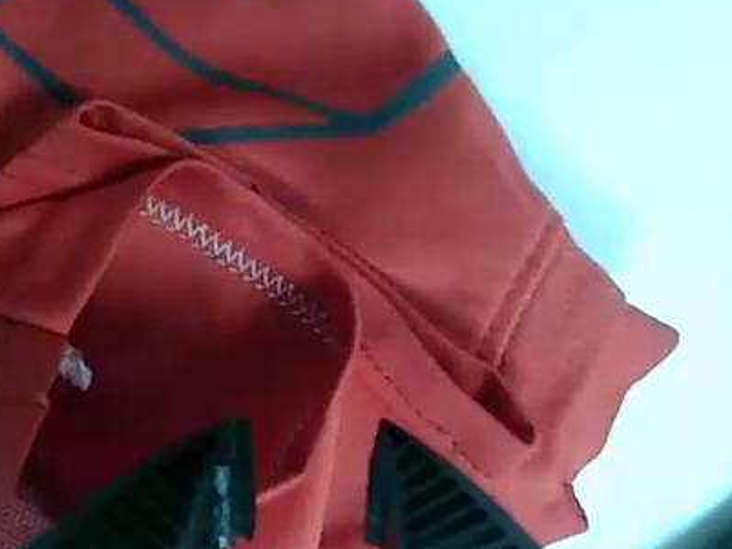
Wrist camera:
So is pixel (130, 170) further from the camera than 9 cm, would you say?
Yes.
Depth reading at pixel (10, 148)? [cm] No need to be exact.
15 cm.
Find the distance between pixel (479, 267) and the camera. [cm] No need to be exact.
15 cm.
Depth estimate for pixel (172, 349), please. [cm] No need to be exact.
15 cm.
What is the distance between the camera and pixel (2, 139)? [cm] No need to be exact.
15 cm.
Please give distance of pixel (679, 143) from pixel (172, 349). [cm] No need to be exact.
11 cm.
